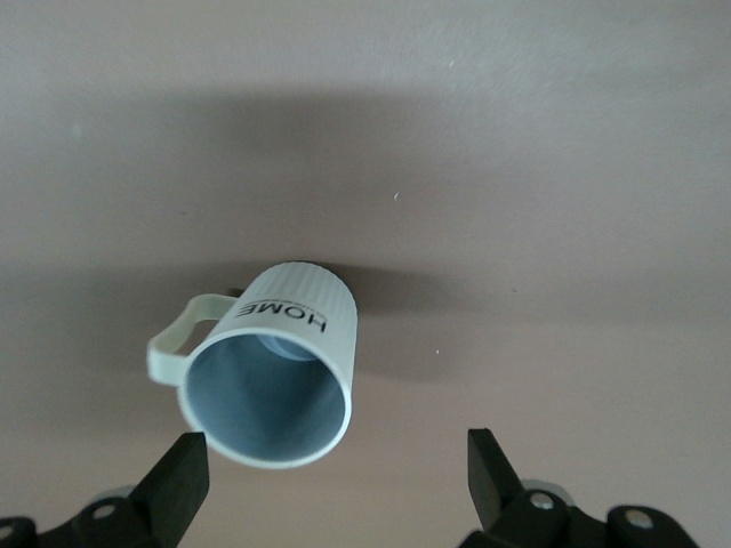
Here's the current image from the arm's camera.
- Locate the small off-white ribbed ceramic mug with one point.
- (280, 365)
